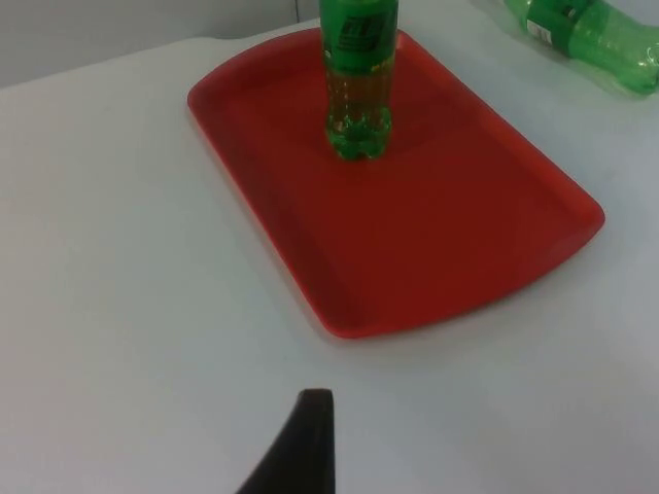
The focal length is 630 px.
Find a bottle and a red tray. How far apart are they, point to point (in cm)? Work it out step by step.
Bottle: at (357, 26), depth: about 47.5 cm
Red tray: at (408, 239), depth: about 52.1 cm
Difference across the image: about 16.4 cm
Depth difference = 52.1 - 47.5 = 4.6 cm
Distance = sqrt(difference across the image^2 + depth difference^2) = sqrt(16.4^2 + 4.6^2) = 17.0 cm
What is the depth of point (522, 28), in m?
0.707
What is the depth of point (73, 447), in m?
0.412
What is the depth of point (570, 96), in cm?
64.5
